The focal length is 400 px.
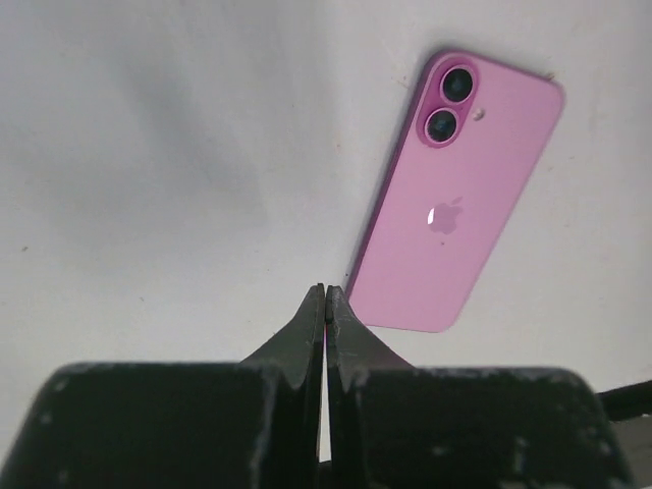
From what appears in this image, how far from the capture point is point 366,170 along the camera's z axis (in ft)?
0.62

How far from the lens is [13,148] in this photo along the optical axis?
16.0cm

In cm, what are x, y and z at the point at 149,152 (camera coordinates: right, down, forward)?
(-7.7, -4.1, 16.9)

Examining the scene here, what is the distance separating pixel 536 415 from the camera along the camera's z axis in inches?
1.25

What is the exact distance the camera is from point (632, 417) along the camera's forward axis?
0.33m

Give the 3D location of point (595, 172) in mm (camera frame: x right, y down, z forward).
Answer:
(143, -40, 212)

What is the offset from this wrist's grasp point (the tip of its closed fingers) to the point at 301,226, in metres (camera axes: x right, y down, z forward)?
(-0.012, -0.028, 0.049)

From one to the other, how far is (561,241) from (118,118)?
238mm

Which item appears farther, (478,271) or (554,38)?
(478,271)

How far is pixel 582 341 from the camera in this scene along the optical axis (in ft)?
0.92

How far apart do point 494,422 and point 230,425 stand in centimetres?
2.1

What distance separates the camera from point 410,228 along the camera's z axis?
20.4 centimetres

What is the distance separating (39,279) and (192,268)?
2.80 inches

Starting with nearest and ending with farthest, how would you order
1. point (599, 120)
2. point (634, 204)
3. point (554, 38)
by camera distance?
1. point (554, 38)
2. point (599, 120)
3. point (634, 204)

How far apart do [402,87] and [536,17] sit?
0.207 feet

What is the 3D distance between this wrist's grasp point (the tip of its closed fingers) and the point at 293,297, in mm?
73

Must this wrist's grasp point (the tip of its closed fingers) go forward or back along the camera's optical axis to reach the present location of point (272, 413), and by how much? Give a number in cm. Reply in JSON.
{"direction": "back", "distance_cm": 10.9}

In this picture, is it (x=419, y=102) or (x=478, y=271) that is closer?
(x=419, y=102)

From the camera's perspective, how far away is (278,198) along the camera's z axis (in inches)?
7.45

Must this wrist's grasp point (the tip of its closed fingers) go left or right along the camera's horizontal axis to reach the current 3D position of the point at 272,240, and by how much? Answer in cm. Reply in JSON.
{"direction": "left", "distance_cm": 2.7}

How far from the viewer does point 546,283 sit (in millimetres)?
246

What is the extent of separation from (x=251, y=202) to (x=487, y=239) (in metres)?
0.13

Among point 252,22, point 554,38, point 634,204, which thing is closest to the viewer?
point 252,22

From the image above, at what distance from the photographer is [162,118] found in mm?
164

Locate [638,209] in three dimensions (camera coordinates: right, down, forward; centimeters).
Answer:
(17.9, -2.2, 22.8)

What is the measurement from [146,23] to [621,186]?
0.810 feet

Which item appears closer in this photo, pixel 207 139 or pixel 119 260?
pixel 207 139
